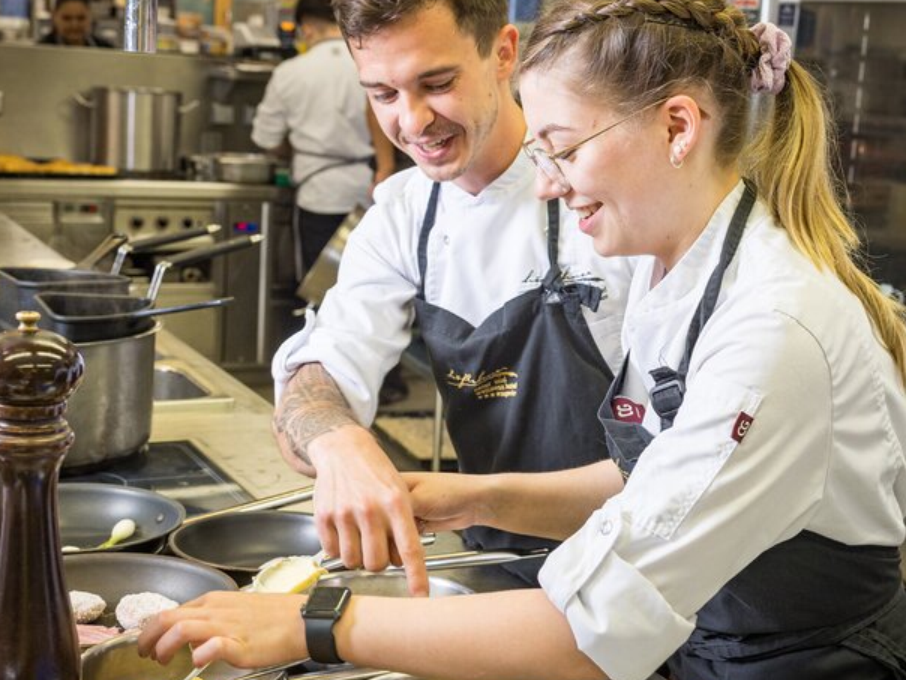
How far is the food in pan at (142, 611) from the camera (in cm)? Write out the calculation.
Endpoints: (118, 624), (168, 596)
Actual span ≈ 5.5 cm
Span in the image = √((168 − 118)² + (624 − 596)²) = 57 px
Focal length ≈ 1400 px
Distance from the camera = focal length × actual span ÷ span in the image = 1400 × 5.5 ÷ 57 = 135.1 cm
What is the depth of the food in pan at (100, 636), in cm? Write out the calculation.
Endpoints: (78, 640), (121, 629)
Actual span ≈ 4.1 cm
Span in the image = √((121 − 78)² + (640 − 629)²) = 44 px
Distance from the camera = focal length × actual span ÷ span in the image = 1400 × 4.1 ÷ 44 = 130.5 cm
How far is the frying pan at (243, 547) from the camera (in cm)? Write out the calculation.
Endpoints: (169, 552), (318, 535)
Actual span ≈ 17.2 cm
Span in the image = √((318 − 169)² + (552 − 535)²) = 150 px
Distance from the camera = focal length × actual span ÷ span in the image = 1400 × 17.2 ÷ 150 = 160.5 cm
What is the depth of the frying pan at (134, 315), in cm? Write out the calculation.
Endpoints: (37, 297), (230, 302)
Actual span ≈ 27.9 cm
Span in the image = √((230 − 37)² + (302 − 297)²) = 193 px
Distance from the camera = focal length × actual span ÷ span in the image = 1400 × 27.9 ÷ 193 = 202.4 cm
